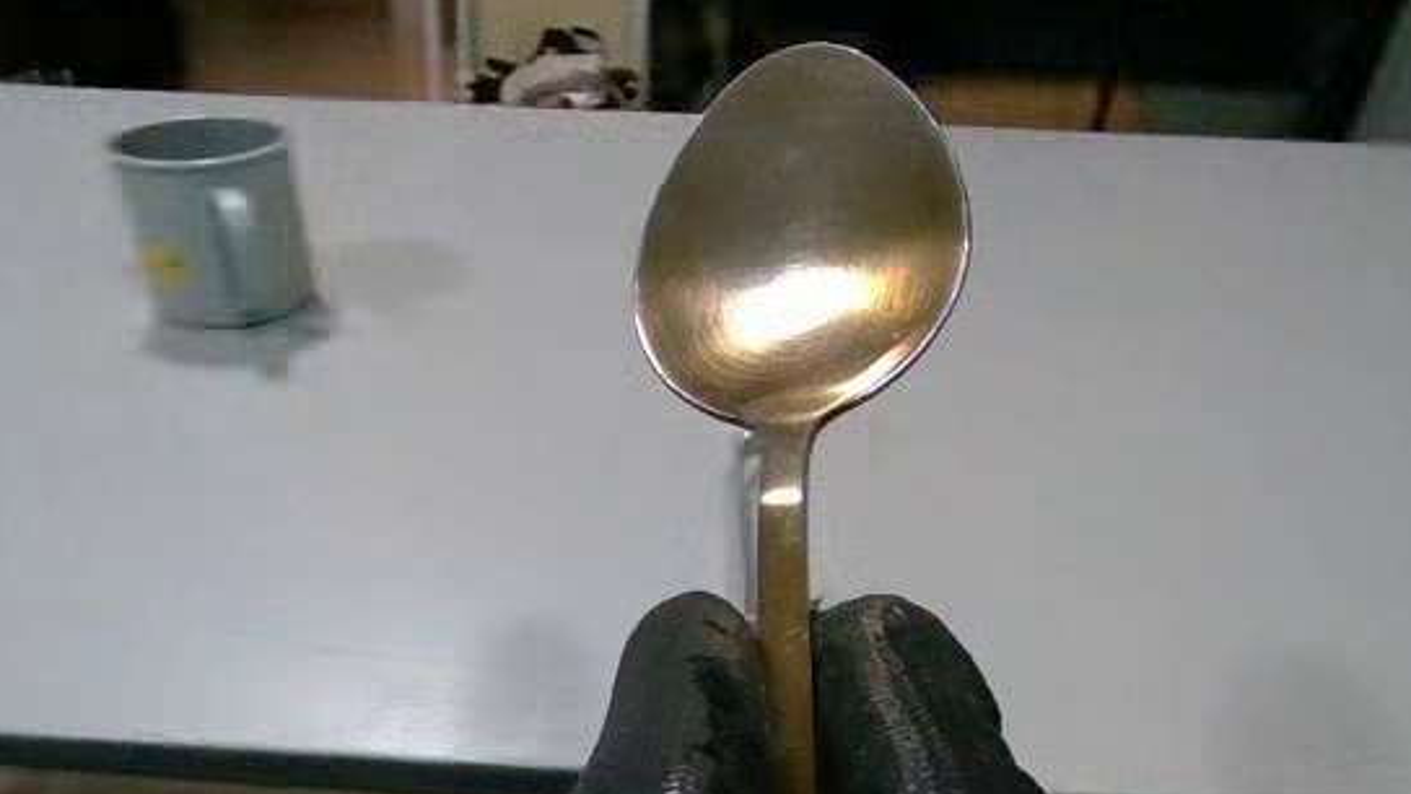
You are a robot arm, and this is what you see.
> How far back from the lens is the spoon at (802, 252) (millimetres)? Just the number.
126
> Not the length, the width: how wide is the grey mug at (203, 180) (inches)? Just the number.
2.7
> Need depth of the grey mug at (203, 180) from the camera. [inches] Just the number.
17.5
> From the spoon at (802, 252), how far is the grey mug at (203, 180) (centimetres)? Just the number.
40.7
